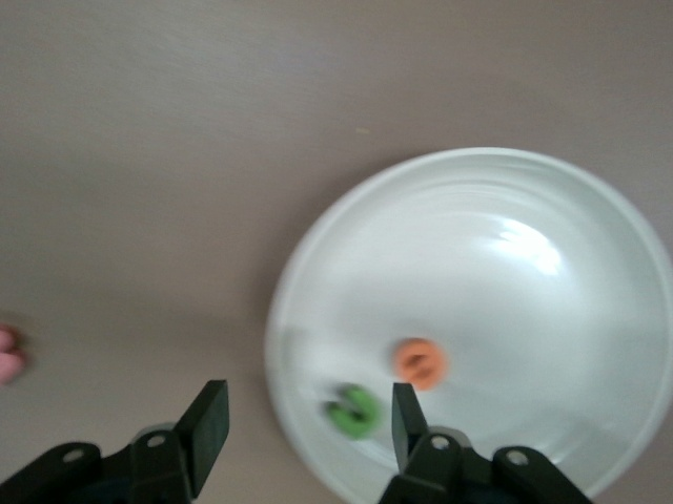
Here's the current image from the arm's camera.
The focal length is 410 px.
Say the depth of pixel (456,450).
109 mm
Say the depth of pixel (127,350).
225 mm
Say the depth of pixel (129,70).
204 mm
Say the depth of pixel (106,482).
103 mm
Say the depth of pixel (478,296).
212 mm
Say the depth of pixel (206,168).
211 mm
